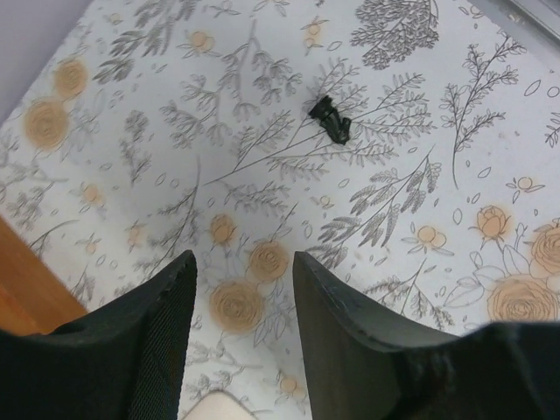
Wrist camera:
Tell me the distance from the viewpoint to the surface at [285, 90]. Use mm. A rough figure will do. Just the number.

256

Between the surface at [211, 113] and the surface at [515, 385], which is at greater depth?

surface at [211, 113]

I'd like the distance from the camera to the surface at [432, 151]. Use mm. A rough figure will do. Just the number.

247

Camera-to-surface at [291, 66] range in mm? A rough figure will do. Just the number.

255

